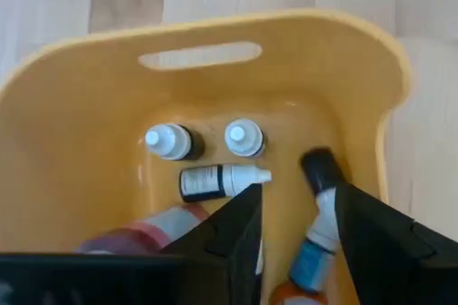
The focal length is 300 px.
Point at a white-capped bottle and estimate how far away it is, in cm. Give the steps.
Location: (219, 181)
Opposite edges: (179, 186), (271, 174)
Size in the image = sqrt((271 - 179)^2 + (186 - 174)^2) = 93 px
Physical size ≈ 4.7 cm
Depth = focal length * physical size / size in the image = 300 * 4.7 / 93 = 15.2 cm
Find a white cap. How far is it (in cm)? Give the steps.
Location: (243, 133)
Opposite edges: (224, 137), (263, 137)
Size in the image = 263 - 224 = 39 px
Physical size ≈ 1.8 cm
Depth = focal length * physical size / size in the image = 300 * 1.8 / 39 = 13.8 cm
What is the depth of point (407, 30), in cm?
16.4
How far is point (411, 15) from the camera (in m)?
0.164
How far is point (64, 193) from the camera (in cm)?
11.7
